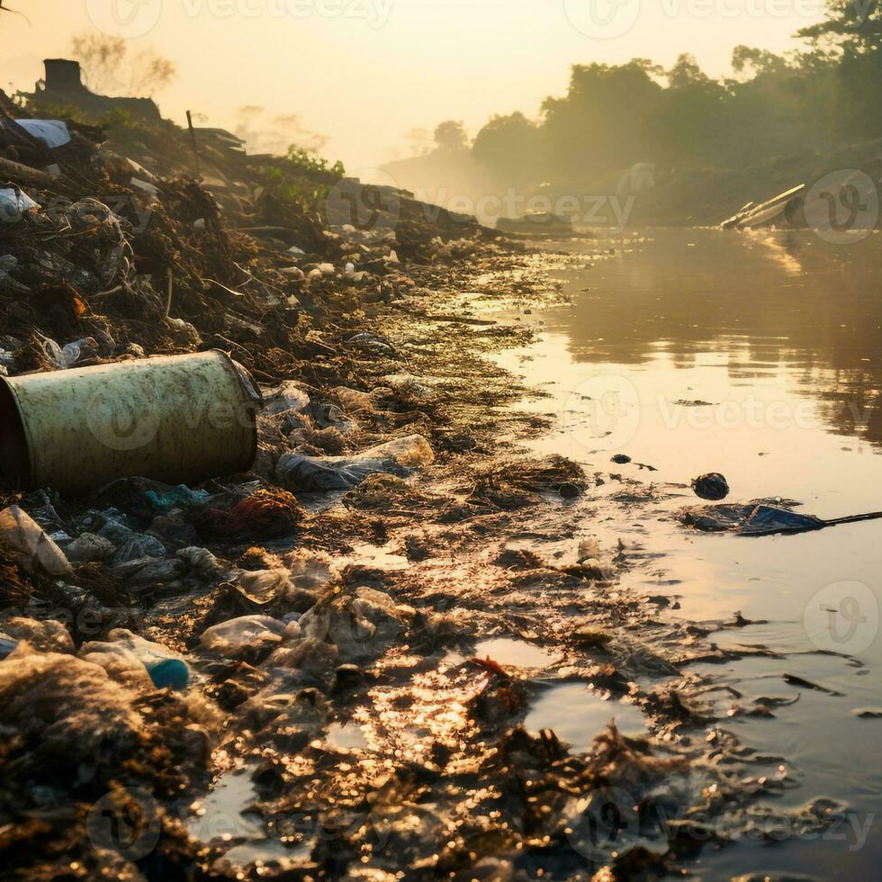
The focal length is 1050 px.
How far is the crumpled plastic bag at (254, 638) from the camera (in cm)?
353.3
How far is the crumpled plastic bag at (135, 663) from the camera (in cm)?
313.1
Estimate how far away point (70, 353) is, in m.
6.16
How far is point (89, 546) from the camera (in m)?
4.20
